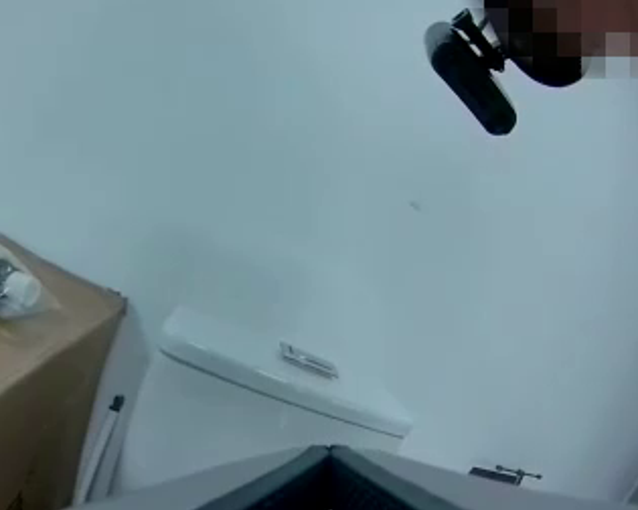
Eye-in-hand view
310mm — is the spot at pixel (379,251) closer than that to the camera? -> Nope
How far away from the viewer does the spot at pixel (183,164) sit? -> 48.2cm
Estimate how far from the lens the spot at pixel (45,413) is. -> 25.1cm
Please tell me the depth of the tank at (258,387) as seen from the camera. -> 31.6cm
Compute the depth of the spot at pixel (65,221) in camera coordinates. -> 43.3cm
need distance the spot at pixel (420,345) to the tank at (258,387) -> 41.2cm
